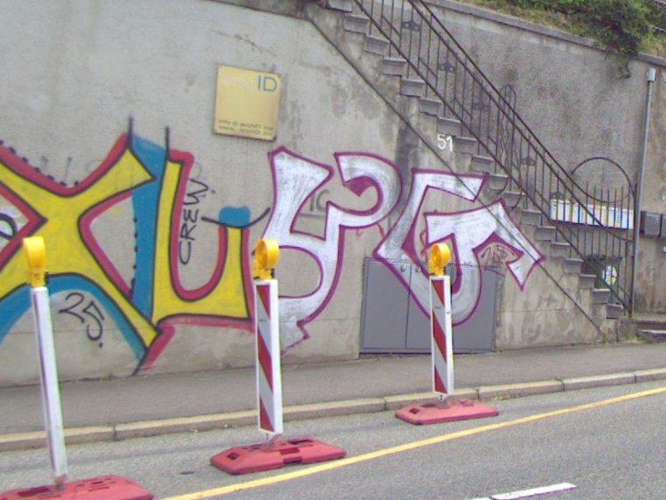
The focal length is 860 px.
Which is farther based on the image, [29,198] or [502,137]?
[502,137]

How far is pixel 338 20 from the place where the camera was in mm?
9854

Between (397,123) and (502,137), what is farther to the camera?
(502,137)

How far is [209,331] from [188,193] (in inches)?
55.7

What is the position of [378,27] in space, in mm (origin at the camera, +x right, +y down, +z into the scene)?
(638, -2929, 11741)

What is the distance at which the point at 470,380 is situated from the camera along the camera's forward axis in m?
8.83

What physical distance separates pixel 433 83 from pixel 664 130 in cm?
489

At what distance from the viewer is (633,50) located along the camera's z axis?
13.6 meters

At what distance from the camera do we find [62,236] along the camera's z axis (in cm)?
878

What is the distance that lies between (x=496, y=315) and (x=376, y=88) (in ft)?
10.5

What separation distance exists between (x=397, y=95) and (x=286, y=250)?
2.26 meters

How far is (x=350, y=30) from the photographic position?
991 cm

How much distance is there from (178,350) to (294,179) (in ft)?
7.13

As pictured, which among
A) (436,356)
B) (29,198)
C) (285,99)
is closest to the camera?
(436,356)

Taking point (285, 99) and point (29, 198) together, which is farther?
point (285, 99)

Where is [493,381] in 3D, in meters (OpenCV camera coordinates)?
(1.67, 1.31, 8.85)

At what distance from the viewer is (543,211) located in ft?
37.5

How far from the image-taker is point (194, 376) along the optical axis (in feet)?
28.9

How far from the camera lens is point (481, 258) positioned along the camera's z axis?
10.8 m

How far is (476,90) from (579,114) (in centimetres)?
213

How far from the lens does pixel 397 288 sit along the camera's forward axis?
10307 mm

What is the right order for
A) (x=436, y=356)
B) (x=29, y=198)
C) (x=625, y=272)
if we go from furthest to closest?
(x=625, y=272) → (x=29, y=198) → (x=436, y=356)

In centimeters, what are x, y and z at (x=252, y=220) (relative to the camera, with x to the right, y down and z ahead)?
(-86, -32, 960)
